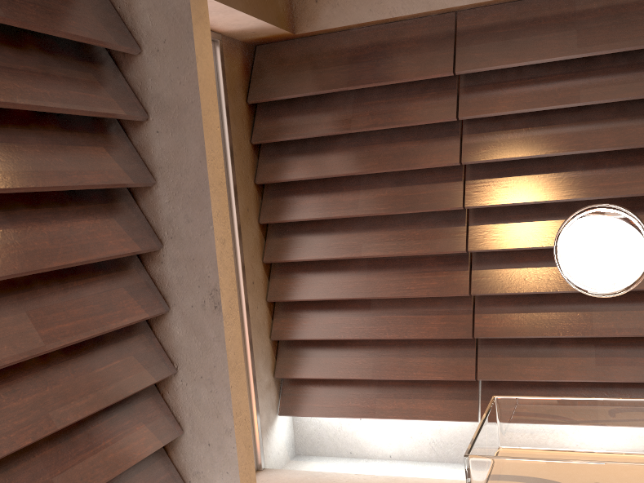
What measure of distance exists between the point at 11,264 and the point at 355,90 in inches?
80.7

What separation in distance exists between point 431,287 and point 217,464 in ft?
4.56

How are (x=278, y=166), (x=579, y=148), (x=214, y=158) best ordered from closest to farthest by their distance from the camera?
(x=214, y=158), (x=579, y=148), (x=278, y=166)

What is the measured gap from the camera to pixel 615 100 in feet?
9.35

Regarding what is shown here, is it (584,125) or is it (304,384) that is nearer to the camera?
(584,125)

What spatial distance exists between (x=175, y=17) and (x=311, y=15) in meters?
1.39

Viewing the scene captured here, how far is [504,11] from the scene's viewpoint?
3.09 meters

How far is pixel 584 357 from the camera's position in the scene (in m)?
3.02

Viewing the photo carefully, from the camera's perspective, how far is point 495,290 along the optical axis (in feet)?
10.1

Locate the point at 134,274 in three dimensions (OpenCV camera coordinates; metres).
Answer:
(-0.55, 0.10, 2.12)

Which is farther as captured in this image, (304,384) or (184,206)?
(304,384)

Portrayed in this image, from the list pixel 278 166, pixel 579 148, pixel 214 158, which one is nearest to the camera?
pixel 214 158

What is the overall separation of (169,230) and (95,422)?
58cm

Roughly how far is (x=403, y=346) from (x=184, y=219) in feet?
5.06

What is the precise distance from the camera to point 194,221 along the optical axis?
2.11 meters

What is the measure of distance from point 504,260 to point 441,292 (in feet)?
1.01

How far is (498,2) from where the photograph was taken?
3105mm

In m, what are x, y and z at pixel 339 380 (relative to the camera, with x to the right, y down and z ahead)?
(0.08, 0.67, 3.48)

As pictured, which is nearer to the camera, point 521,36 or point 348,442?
point 521,36

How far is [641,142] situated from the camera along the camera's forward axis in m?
2.83

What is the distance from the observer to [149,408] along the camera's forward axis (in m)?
2.13

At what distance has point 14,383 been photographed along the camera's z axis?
1.68m

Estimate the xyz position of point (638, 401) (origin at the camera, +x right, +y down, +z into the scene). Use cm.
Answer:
(62, 31, 140)
